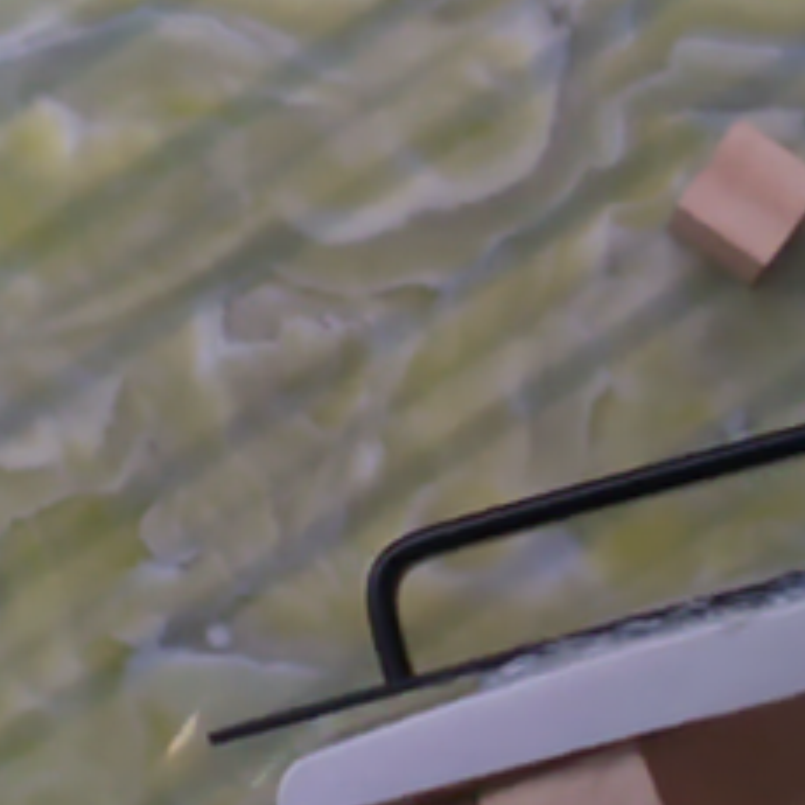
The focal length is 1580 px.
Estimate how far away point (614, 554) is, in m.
0.463
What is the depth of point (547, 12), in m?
0.470
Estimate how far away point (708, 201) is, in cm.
43.7
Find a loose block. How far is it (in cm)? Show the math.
Pixel: (747, 194)
Opposite edges: (710, 253), (785, 148)
Size in the image = √((785 − 710)² + (253 − 148)²) = 129 px
Real size ≈ 3.5 cm
Depth = focal length × real size ÷ size in the image = 1580 × 3.5 ÷ 129 = 42.9 cm
